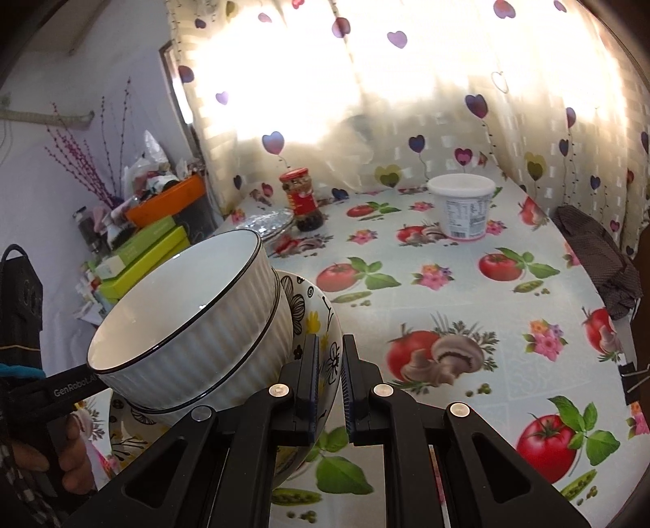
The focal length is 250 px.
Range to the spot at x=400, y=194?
~23.4 inches
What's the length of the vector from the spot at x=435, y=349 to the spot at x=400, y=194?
~18.4 inches
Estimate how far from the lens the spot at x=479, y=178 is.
~13.5 inches
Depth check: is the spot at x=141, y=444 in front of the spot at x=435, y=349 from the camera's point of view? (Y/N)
Y
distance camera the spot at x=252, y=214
~27.3 inches
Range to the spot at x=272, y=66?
~18.7 inches
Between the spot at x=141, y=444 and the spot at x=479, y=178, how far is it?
~20.9 inches
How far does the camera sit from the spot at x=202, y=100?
~18.7 inches
